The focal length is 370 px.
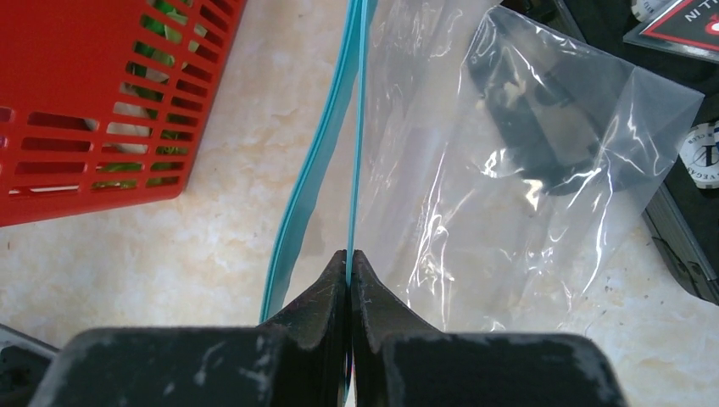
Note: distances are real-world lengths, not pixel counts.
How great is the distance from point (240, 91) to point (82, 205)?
0.16 meters

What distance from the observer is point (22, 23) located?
0.19 meters

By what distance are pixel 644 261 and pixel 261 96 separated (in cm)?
33.9

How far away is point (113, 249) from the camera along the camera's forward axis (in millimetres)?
398

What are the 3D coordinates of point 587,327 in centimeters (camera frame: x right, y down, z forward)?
(16.9, 9.1, 27.0)

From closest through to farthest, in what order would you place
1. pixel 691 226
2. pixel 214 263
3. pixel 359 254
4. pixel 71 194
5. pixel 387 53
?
pixel 359 254 → pixel 691 226 → pixel 71 194 → pixel 387 53 → pixel 214 263

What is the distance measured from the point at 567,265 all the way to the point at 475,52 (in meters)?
0.17

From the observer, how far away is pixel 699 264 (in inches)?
8.21

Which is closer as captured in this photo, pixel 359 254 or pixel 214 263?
pixel 359 254

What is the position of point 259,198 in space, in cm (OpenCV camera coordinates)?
(-9.5, -0.7, 34.6)

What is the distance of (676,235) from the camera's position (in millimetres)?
219

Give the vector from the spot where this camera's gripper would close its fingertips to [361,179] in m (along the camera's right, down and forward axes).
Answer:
(0.006, -0.043, 0.162)

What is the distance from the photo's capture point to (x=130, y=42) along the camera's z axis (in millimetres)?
243

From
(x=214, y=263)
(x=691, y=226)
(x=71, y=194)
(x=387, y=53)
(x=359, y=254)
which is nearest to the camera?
(x=359, y=254)

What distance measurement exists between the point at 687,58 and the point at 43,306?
2.113 ft

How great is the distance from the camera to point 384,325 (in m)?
0.08

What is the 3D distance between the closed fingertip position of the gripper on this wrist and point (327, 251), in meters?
0.18

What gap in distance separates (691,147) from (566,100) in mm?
76

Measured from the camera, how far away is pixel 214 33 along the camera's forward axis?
315 mm

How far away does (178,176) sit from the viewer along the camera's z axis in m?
0.35

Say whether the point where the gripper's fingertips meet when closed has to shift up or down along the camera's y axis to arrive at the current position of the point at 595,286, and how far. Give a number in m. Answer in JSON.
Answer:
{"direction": "down", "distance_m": 0.039}

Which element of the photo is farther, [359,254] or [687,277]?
[687,277]

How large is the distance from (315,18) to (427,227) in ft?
0.69

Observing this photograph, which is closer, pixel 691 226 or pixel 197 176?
pixel 691 226

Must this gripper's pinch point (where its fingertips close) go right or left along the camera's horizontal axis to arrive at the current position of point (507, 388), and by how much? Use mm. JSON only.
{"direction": "right", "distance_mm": 16}

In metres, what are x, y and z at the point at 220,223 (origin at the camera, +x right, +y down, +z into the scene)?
(-0.137, 0.017, 0.358)

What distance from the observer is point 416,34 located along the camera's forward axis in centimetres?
29.5
